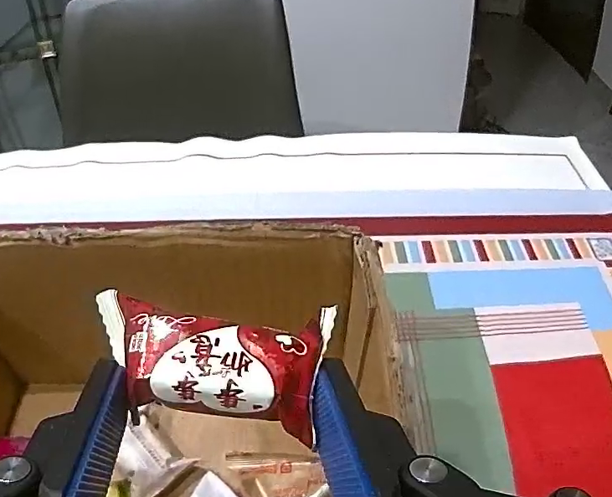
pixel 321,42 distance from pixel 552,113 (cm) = 140.4
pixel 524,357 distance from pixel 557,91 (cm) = 235.6
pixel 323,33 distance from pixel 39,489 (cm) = 126.7
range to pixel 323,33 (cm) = 119.7
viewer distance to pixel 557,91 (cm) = 226.3
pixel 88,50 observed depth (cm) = 73.0
